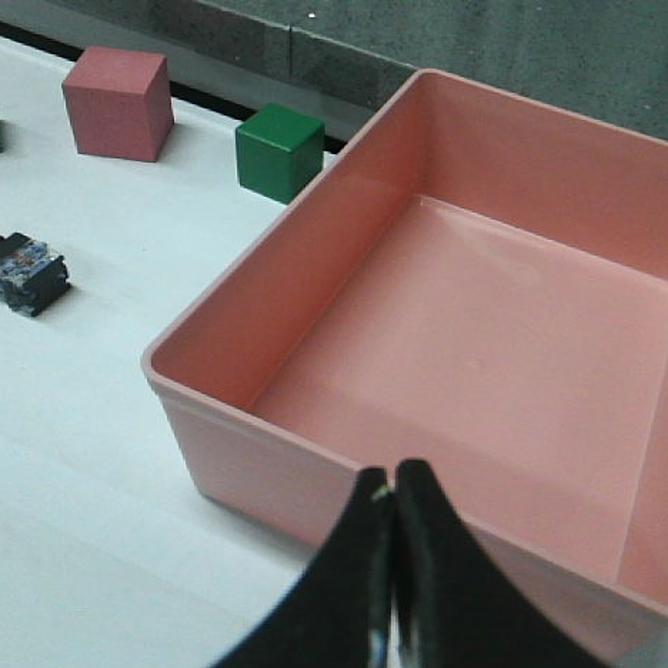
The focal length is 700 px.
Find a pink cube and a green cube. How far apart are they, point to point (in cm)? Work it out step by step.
Pink cube: pixel (114, 89), depth ≈ 50.9 cm
Green cube: pixel (279, 142), depth ≈ 50.5 cm
Offset in the image plane ≈ 12.4 cm
Depth offset = 50.9 − 50.5 = 0.4 cm
Distance = √(offset in the image plane² + depth offset²) = √(12.4² + 0.4²) = 12.4 cm
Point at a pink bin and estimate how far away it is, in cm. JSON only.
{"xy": [501, 296], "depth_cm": 49.0}
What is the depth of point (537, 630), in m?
0.069
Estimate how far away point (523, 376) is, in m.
0.442
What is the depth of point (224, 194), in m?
0.536
